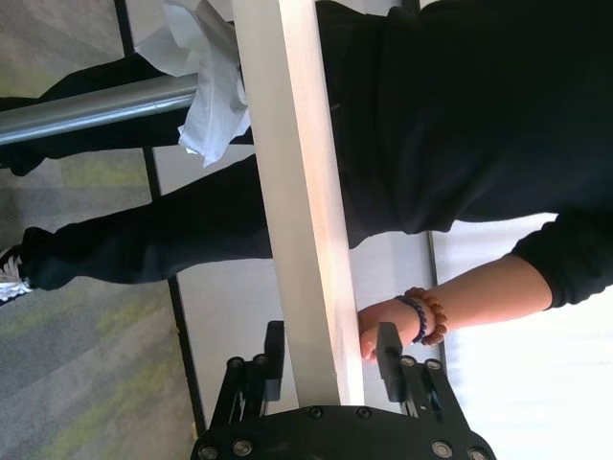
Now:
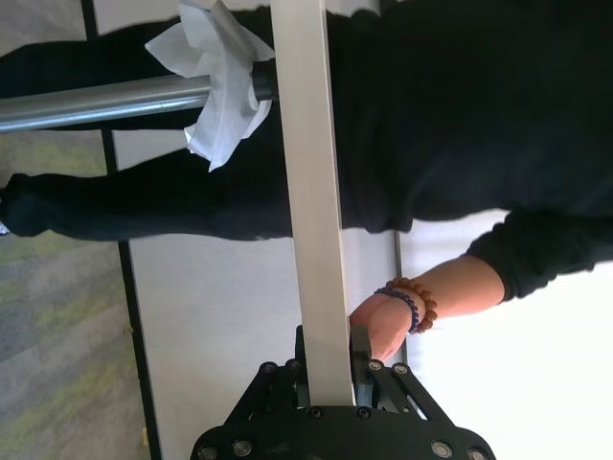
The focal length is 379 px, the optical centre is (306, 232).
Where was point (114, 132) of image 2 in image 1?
[153, 149]
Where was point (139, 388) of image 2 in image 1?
[187, 385]
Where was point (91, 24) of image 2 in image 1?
[129, 46]
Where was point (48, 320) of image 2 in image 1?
[105, 323]
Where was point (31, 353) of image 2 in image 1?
[93, 353]
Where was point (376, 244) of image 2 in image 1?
[409, 240]
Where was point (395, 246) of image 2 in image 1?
[427, 241]
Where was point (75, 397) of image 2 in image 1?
[131, 393]
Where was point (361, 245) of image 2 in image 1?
[394, 241]
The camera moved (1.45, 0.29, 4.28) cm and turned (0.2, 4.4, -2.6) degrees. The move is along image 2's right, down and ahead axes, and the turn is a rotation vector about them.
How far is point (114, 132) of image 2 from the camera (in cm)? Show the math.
Same point in image 1: (153, 149)
Lens distortion: small
Without the rotation = (153, 149) rotated by (-0.2, -4.4, 2.6) degrees = (122, 140)
Disparity in x = 122 - 114 = 8 px, too small to triangulate
Depth ≈ 133.7 cm
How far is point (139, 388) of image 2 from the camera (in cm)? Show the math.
Same point in image 1: (187, 385)
Lens distortion: small
Without the rotation = (187, 385) rotated by (-0.2, -4.4, 2.6) degrees = (147, 385)
Disparity in x = 147 - 139 = 8 px, too small to triangulate
Depth ≈ 143.2 cm
